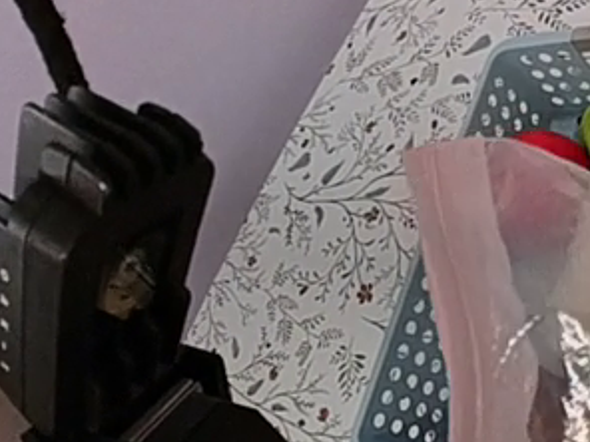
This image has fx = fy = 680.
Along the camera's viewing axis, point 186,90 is 74 centimeters out.
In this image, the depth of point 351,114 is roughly 69 centimeters.
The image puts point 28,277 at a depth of 9 centimeters.
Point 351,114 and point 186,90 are 19 centimeters apart.
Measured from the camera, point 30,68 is 65 centimeters away.
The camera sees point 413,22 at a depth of 69 centimeters.
